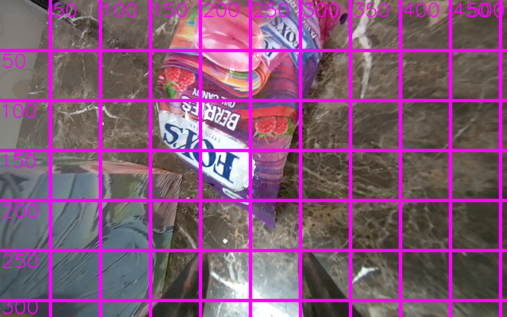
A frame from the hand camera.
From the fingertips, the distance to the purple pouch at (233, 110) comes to 9 cm.
